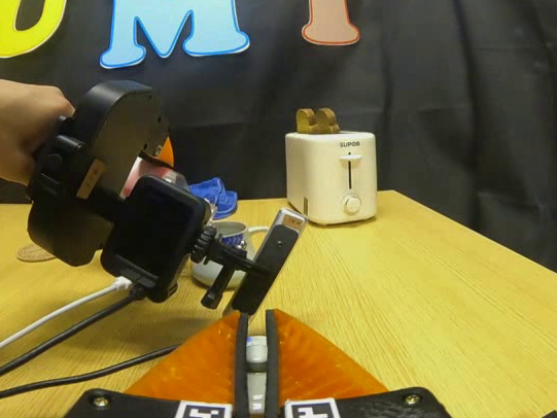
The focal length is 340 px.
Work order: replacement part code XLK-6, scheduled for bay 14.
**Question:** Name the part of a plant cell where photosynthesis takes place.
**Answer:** The chloroplast

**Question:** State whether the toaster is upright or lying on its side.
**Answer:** Upright

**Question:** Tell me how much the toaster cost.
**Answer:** The photo doesn't show what the toaster cost, so I can't tell.

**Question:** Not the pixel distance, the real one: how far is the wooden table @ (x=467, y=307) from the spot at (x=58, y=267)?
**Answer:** roughly 484 mm

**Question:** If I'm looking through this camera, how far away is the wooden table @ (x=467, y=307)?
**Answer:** The camera is 255 mm from the wooden table @ (x=467, y=307).

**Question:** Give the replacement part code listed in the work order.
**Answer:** XLK-6

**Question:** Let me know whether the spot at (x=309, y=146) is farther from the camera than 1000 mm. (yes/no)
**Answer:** no

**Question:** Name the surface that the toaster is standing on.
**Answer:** A light wooden table

